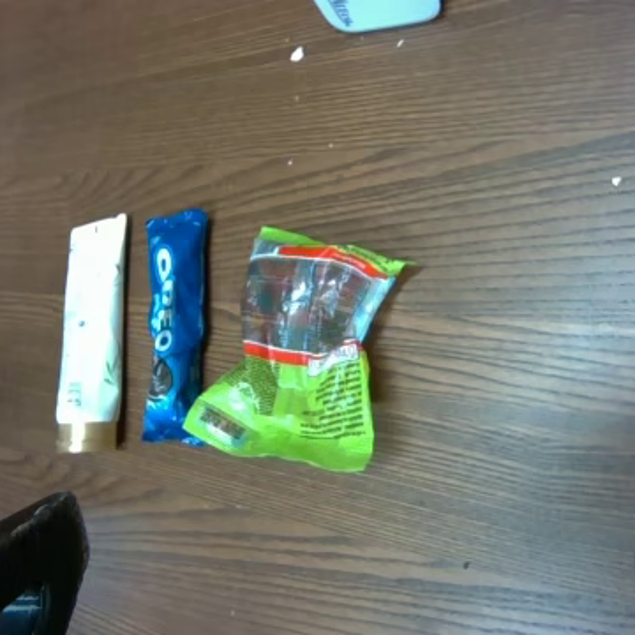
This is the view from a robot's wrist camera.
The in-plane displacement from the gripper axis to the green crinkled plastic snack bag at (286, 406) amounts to 5.1 centimetres to the left and 14.9 centimetres down.
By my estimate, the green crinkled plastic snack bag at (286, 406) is 39.3 centimetres from the camera.
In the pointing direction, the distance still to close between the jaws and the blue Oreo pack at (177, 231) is 38.7 centimetres.
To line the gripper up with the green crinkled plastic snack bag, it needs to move 5.1 centimetres to the left.
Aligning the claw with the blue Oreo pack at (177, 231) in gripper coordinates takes 15.3 centimetres to the left and 6.3 centimetres down.
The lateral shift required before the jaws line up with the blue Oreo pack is 15.3 centimetres to the left.
